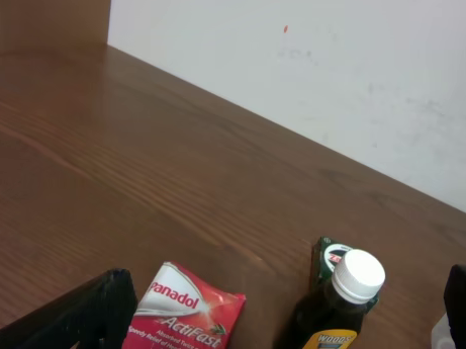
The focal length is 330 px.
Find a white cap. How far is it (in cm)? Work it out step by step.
Pixel: (359, 274)
Edges: (343, 298), (373, 256)
Apparent size = √((373 - 343)² + (298 - 256)²) = 52 px
Real size ≈ 3.4 cm
Depth = focal length · real size / apparent size = 330 · 3.4 / 52 = 21.6 cm
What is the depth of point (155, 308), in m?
0.216
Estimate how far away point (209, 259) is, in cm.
31.3
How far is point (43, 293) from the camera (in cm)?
23.5
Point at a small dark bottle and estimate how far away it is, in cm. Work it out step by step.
Pixel: (323, 325)
Edges: (309, 293), (361, 324)
Apparent size = √((361 - 309)² + (324 - 293)²) = 61 px
Real size ≈ 4.0 cm
Depth = focal length · real size / apparent size = 330 · 4.0 / 61 = 21.6 cm
